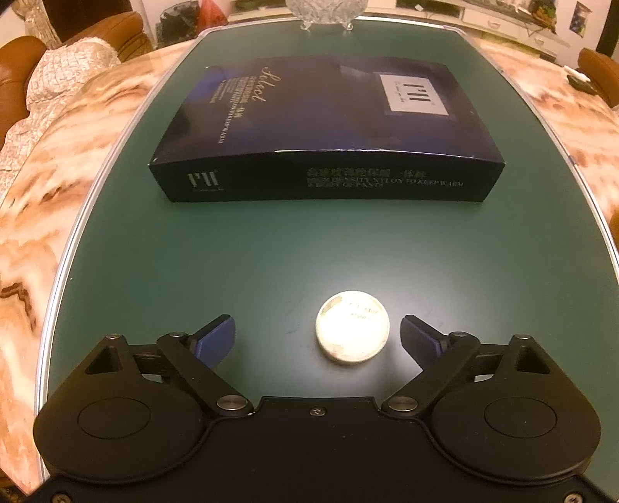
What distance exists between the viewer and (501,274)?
0.187 m

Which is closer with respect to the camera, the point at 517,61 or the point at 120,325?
the point at 120,325

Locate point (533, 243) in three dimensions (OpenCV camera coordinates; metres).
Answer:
(0.186, -0.005, 0.198)

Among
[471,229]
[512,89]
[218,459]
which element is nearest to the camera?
[218,459]

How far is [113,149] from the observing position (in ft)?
0.903

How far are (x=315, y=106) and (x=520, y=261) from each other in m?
0.206

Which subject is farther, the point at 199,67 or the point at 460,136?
the point at 199,67

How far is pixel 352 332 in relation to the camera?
151mm

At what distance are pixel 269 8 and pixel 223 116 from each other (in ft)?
5.708

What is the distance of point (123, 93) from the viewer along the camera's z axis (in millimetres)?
388

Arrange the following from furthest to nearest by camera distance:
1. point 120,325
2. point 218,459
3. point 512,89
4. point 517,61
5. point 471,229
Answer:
1. point 517,61
2. point 512,89
3. point 471,229
4. point 120,325
5. point 218,459

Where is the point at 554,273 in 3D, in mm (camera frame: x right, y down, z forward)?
(201, 21, 183)

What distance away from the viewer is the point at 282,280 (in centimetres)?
19.3

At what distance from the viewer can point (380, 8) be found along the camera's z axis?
49.39 inches

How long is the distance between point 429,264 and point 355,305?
7.1 centimetres

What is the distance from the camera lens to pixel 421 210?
0.216m

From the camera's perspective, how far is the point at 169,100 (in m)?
0.320

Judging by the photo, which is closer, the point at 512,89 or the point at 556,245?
the point at 556,245

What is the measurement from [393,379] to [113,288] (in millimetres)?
221

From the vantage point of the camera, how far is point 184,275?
7.74 inches

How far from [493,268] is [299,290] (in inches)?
5.72

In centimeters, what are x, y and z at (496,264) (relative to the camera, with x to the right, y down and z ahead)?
(13.8, 1.2, 19.1)

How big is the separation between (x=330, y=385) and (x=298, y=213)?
12.5 centimetres
